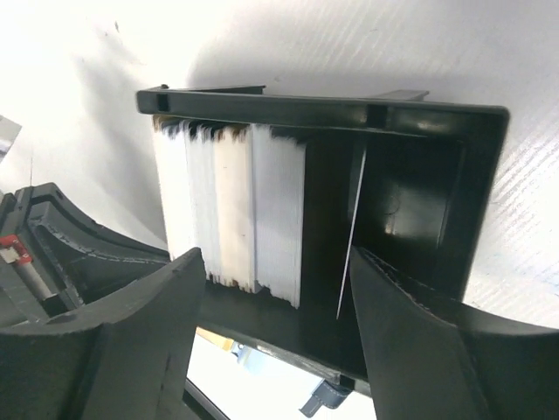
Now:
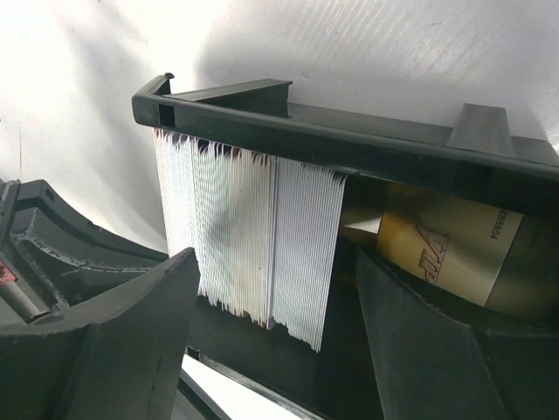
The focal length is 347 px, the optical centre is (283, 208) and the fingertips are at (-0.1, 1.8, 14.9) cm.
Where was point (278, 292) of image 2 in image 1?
[260, 257]
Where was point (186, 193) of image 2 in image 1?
[180, 176]
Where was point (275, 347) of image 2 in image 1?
[262, 309]
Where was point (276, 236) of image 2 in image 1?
[255, 204]
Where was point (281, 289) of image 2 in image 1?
[263, 253]
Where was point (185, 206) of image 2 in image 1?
[180, 189]
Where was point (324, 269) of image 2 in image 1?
[296, 230]
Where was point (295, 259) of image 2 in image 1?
[272, 223]
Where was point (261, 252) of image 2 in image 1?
[244, 221]
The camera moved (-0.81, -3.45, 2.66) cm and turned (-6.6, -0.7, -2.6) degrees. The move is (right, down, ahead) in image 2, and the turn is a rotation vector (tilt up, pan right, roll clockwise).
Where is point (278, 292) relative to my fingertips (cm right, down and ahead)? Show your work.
Same point in image 1: (260, 257)
Lens distortion: small
With the camera's turn undone = (260, 257) rotated by (6.6, 0.7, 2.6) degrees = (263, 216)
Parallax in y = 216 - 292 = -76 px
Pixels from centre = 216 - 208 = 8 px
Depth = (focal length * move down - pixels from centre * move ahead) / parallax = (347 * (-3.45) - 8 * 2.66) / (-76) = (-1197.15 - 21.28) / (-76) = -1218.43 / (-76) = 16.0 cm
Right of the camera = (x - centre x) * depth / focal length = (278 - 283) * 16.0 / 347 = -0.2 cm
Down from the camera = (y - centre y) * depth / focal length = (292 - 208) * 16.0 / 347 = 3.9 cm
Offset = (right, down, depth) - fingertips = (-0.2, 3.9, 16.0) - (-0.1, 1.8, 14.9) = (-0.1, 2.1, 1.1) cm
Would the fingertips close on that exact spot? no
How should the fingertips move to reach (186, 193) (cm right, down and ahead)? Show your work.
Same point in image 1: (180, 176)
Lens distortion: small
With the camera's turn undone = (180, 176) rotated by (6.6, 0.7, 2.6) degrees = (185, 131)
Parallax in y = 131 - 193 = -62 px
Pixels from centre = 131 - 208 = -77 px
Depth = (focal length * move down - pixels from centre * move ahead) / parallax = (347 * (-3.45) - (-77) * 2.66) / (-62) = (-1197.15 - (-204.82)) / (-62) = -992.33 / (-62) = 16.0 cm
Right of the camera = (x - centre x) * depth / focal length = (186 - 283) * 16.0 / 347 = -4.5 cm
Down from the camera = (y - centre y) * depth / focal length = (193 - 208) * 16.0 / 347 = -0.7 cm
Offset = (right, down, depth) - fingertips = (-4.5, -0.7, 16.0) - (-0.1, 1.8, 14.9) = (-4.4, -2.5, 1.1) cm
Would the fingertips close on that exact spot? no
